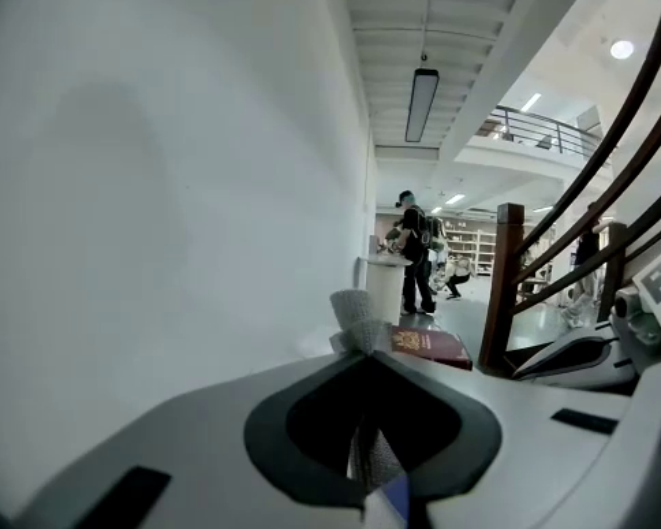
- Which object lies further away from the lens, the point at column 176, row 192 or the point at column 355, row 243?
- The point at column 355, row 243.
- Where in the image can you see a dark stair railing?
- column 511, row 291
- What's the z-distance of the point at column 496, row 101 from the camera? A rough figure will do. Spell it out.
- Four feet.
